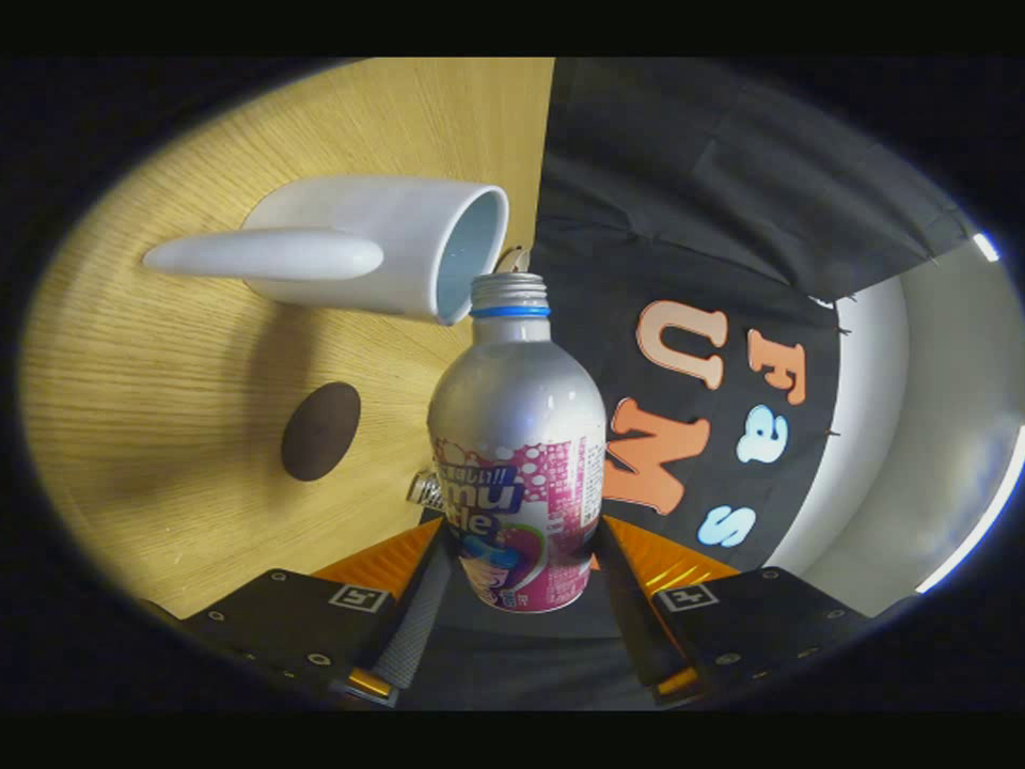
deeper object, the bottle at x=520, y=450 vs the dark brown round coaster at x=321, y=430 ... The dark brown round coaster
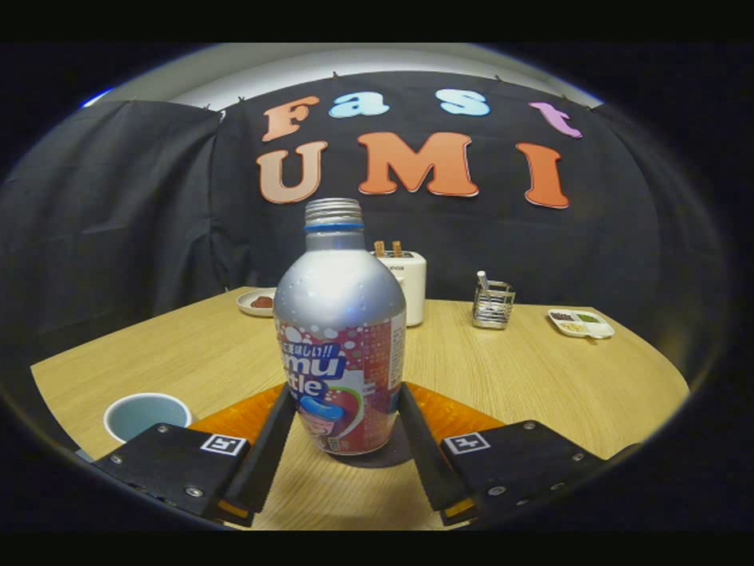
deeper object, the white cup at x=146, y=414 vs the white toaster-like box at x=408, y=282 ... The white toaster-like box
